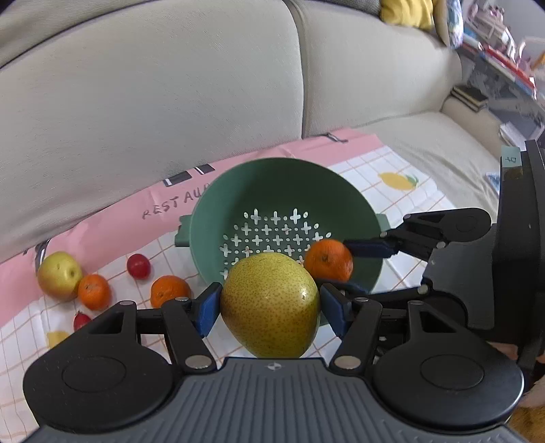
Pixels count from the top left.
Q1. depth of the spot at pixel 309,129
I need it in inches. Leave out the unit.
A1. 20.4

Q2. Where in the image do you see any cloth, and how far from the camera (in inches)?
A2. 402,204, 15.4 inches

Q3. Can you see a green colander? Return a boolean.
A3. True

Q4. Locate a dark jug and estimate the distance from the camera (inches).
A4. Not in this picture.

